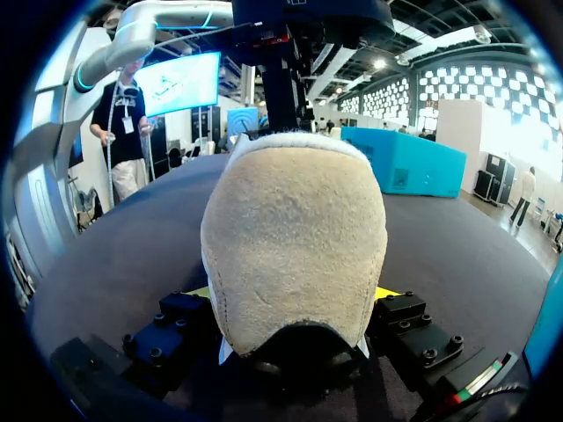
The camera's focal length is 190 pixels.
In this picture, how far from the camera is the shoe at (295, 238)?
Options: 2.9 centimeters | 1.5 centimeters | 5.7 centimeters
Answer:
5.7 centimeters
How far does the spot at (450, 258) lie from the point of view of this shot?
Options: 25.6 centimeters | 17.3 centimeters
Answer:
17.3 centimeters
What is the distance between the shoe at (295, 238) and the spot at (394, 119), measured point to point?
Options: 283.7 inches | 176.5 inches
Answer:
283.7 inches
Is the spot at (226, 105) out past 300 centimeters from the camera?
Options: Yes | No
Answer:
Yes
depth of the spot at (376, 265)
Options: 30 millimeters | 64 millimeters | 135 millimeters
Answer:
64 millimeters
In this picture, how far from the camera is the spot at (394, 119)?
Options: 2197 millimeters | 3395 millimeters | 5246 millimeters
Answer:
5246 millimeters
